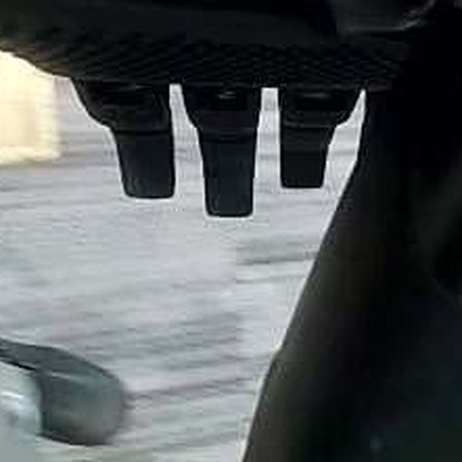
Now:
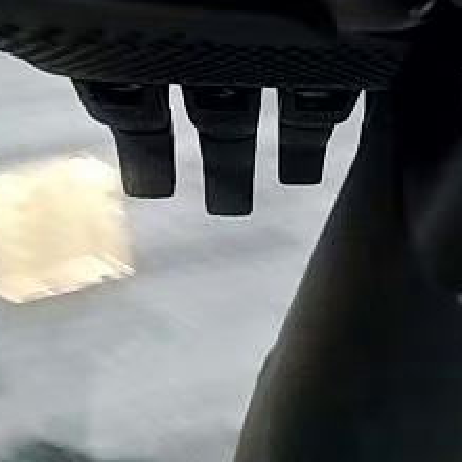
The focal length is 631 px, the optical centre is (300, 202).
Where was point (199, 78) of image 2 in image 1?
on the gripper
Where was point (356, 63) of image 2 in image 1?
on the gripper
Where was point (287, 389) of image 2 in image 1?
on the gripper
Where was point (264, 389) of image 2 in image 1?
on the gripper
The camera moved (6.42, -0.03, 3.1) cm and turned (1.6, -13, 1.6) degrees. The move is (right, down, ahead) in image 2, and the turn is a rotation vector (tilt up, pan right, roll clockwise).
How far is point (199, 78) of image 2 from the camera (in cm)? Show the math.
In image 1: it moves with the camera, so can't triangulate
Estimated depth: about 8.0 cm
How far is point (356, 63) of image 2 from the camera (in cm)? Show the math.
In image 1: it moves with the camera, so can't triangulate
Estimated depth: about 7.2 cm
